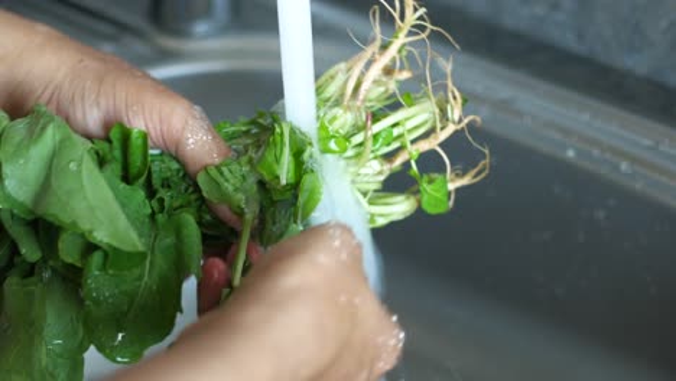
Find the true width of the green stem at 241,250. Approximately 0.5 cm
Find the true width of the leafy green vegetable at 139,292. Approximately 5.3 cm
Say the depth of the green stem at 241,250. Approximately 73.6 cm
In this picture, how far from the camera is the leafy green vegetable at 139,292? Approximately 72.5 cm
